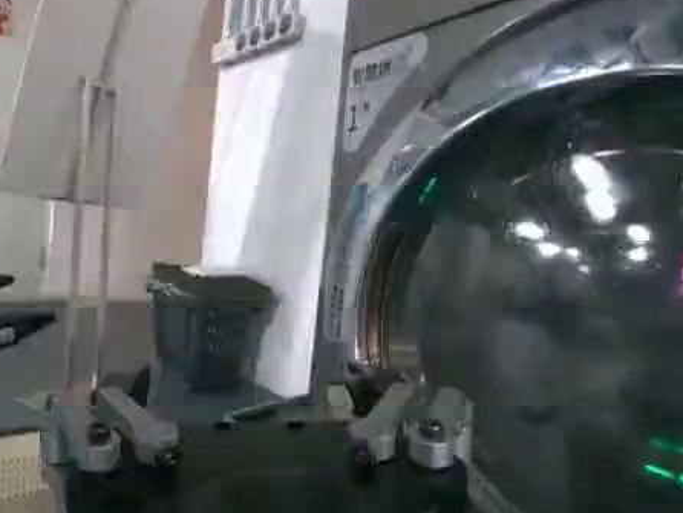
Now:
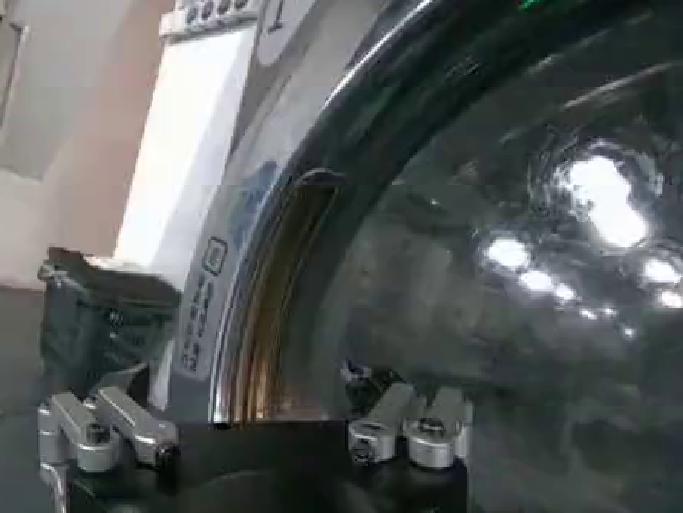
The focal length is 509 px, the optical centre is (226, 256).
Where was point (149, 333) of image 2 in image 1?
[248, 324]
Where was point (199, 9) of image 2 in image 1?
[247, 36]
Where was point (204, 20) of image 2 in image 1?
[253, 46]
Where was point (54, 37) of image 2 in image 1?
[138, 94]
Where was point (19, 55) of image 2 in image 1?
[115, 115]
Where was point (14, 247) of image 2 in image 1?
[108, 266]
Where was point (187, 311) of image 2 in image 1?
[327, 309]
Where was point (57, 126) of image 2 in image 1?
[148, 164]
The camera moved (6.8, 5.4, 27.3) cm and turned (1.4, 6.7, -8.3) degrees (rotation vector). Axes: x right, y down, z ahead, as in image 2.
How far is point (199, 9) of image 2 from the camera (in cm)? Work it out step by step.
Match in image 1: (247, 36)
Lens distortion: small
Corrected for the turn = (247, 36) rotated by (-1.4, -6.7, 8.3) degrees = (218, 52)
Disparity in y = 52 − 9 = 43 px
Pixels from centre = 52 − 256 = -204 px
Depth = (focal length × move down − pixels from centre × move ahead) / disparity = (509 × 5.4 − (-204) × 27.3) / 43 = (2748.6 − (-5569.2)) / 43 = 8317.8 / 43 = 193.4 cm
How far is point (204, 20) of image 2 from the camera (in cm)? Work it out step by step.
Match in image 1: (253, 46)
Lens distortion: small
Corrected for the turn = (253, 46) rotated by (-1.4, -6.7, 8.3) degrees = (222, 63)
Disparity in y = 63 − 20 = 43 px
Pixels from centre = 63 − 256 = -193 px
Depth = (focal length × move down − pixels from centre × move ahead) / disparity = (509 × 5.4 − (-193) × 27.3) / 43 = (2748.6 − (-5268.9)) / 43 = 8017.5 / 43 = 186.5 cm
